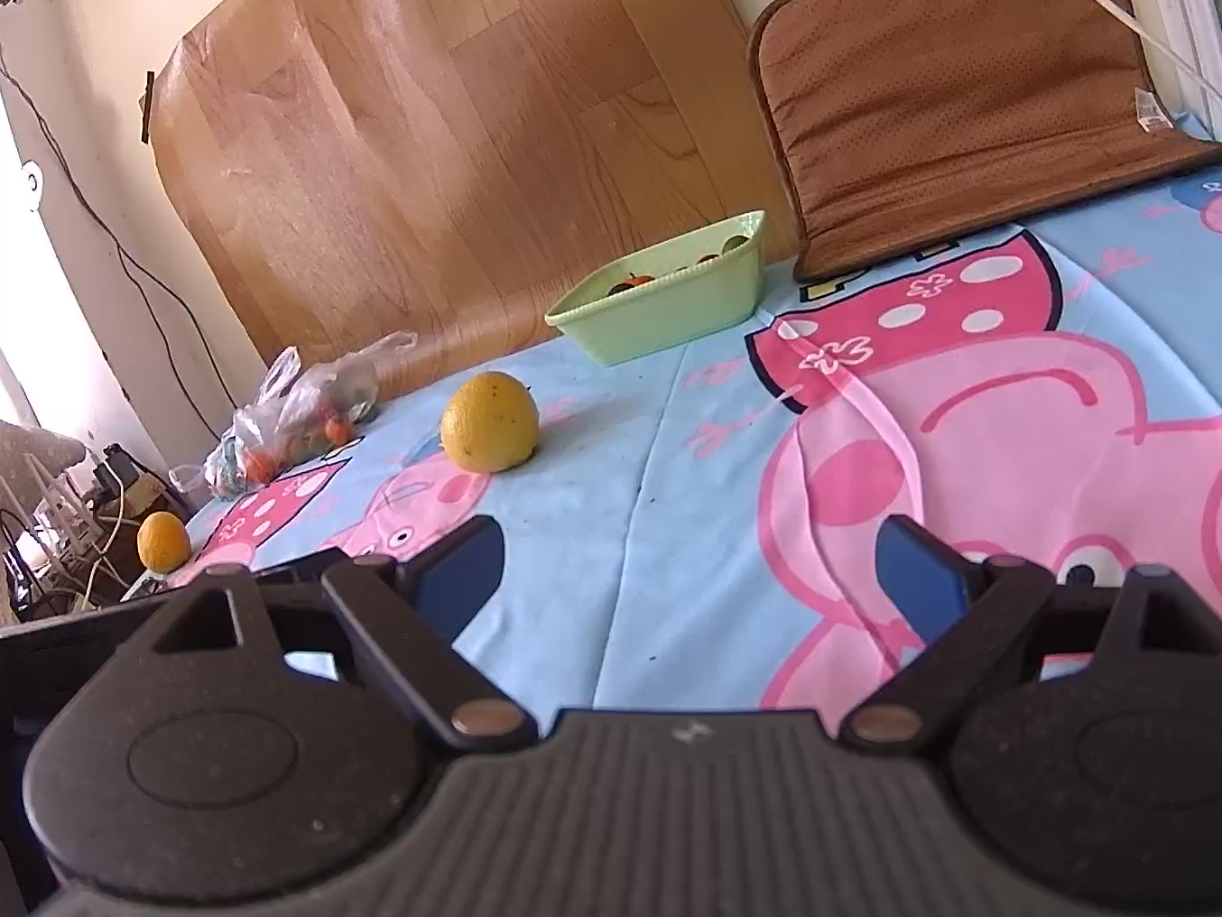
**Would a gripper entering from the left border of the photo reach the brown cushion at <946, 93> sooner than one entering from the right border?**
No

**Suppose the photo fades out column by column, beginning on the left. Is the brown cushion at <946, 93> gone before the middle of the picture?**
No

